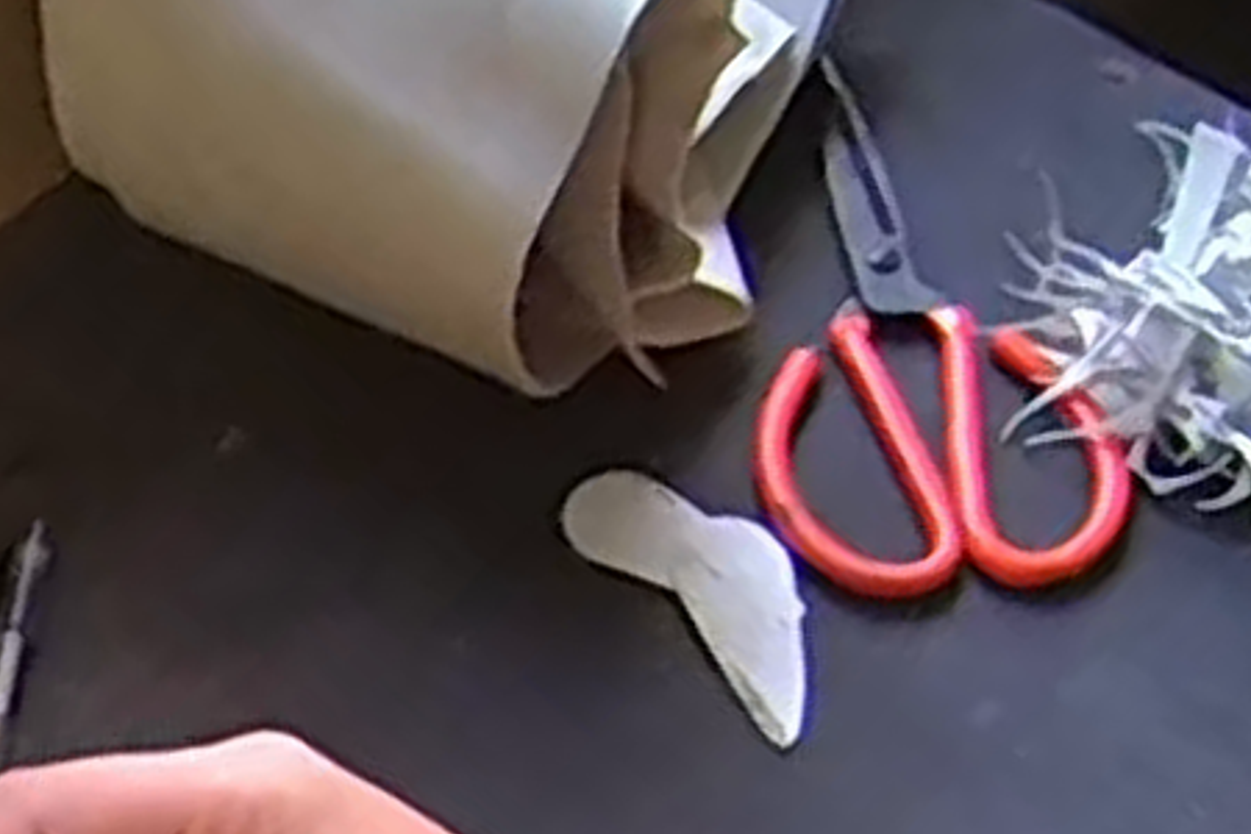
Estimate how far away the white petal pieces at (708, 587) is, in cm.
53.3
